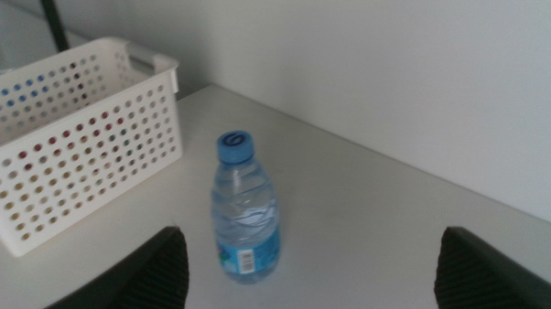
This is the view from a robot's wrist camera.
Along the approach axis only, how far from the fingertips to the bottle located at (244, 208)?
0.227 m.
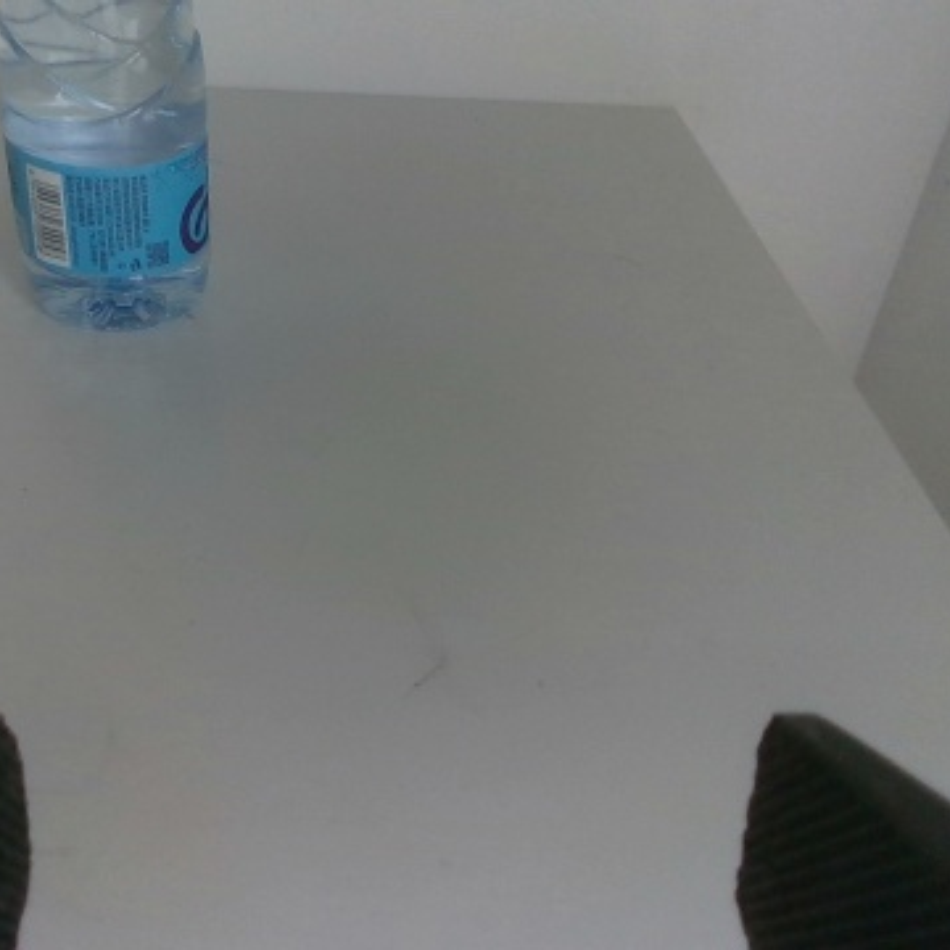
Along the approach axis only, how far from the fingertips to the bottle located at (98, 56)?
0.285 m.
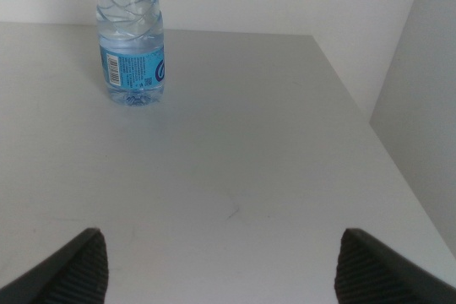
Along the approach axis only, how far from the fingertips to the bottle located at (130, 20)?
0.287 m.
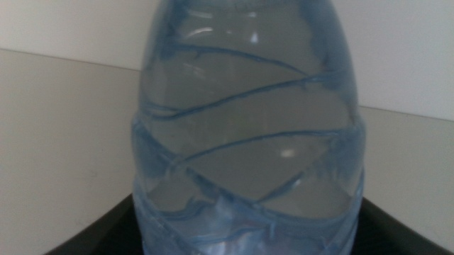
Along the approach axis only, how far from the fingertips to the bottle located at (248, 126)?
0.137 m.
